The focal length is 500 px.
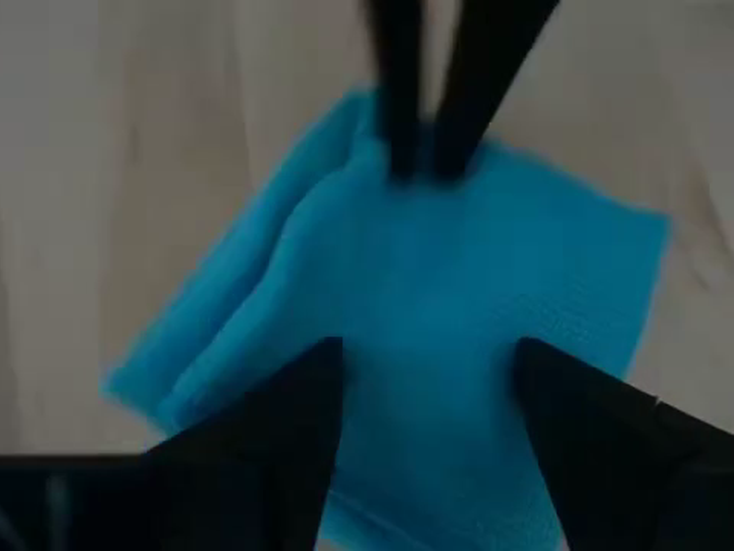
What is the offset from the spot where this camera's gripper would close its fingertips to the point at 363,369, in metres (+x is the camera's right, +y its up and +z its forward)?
(-0.017, 0.000, -0.001)

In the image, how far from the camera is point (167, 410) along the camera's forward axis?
99mm

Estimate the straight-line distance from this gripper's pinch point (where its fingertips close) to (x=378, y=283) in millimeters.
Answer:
23

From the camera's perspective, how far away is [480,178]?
0.392 feet

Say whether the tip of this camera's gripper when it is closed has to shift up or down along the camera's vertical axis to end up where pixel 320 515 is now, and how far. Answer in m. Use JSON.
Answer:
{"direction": "down", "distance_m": 0.022}

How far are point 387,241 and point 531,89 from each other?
0.088 m

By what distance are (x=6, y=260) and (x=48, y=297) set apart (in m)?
0.018

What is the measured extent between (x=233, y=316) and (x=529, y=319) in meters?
0.066

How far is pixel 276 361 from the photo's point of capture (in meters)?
0.104

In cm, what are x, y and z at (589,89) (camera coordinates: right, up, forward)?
(7.4, 6.2, 16.1)

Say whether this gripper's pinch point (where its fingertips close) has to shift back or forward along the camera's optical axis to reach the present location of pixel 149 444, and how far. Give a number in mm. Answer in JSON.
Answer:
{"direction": "forward", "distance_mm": 26}

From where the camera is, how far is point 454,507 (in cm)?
10.3

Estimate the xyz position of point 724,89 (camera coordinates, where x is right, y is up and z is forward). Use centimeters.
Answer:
(12.1, 6.3, 16.0)

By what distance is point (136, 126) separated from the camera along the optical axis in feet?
0.531

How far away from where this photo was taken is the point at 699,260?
144 mm

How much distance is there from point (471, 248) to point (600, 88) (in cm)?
9.1

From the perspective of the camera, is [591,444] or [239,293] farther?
[239,293]

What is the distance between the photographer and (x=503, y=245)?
0.116 m

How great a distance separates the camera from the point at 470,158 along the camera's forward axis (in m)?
0.120

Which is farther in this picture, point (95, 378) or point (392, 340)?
point (95, 378)

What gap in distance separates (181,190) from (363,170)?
0.227 feet

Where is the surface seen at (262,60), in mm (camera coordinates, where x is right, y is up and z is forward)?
(-35, 72, 168)

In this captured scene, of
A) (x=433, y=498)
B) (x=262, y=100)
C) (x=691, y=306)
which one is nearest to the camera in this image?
(x=433, y=498)

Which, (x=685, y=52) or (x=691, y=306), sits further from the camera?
(x=685, y=52)

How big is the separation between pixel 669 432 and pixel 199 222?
132 mm

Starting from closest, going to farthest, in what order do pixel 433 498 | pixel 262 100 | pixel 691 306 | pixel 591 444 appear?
pixel 591 444 < pixel 433 498 < pixel 691 306 < pixel 262 100

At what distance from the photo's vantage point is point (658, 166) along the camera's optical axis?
153mm
